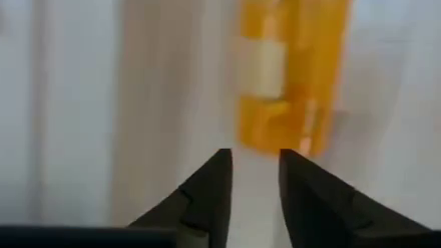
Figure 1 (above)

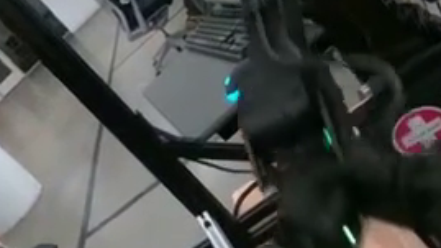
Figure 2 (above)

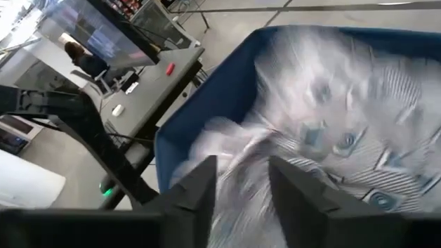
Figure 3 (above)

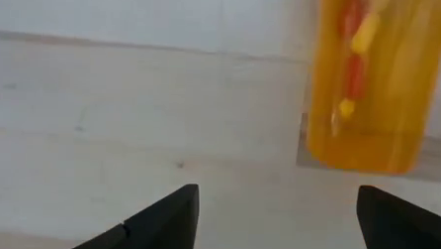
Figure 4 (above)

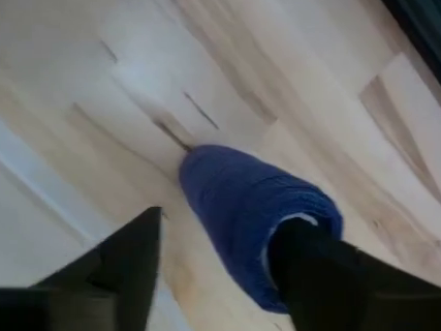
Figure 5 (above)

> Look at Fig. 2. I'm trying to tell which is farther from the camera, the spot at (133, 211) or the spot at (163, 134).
spot at (133, 211)
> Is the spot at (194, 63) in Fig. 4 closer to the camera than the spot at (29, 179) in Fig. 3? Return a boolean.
True
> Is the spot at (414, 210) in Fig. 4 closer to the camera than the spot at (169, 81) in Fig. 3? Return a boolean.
True
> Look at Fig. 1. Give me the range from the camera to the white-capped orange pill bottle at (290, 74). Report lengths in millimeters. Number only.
130
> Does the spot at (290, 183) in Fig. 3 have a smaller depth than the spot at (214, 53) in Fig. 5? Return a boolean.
True
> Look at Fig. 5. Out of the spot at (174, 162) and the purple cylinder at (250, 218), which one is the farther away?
spot at (174, 162)
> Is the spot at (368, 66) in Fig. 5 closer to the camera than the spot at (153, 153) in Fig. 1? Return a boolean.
False
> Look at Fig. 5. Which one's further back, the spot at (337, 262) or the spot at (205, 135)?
spot at (205, 135)
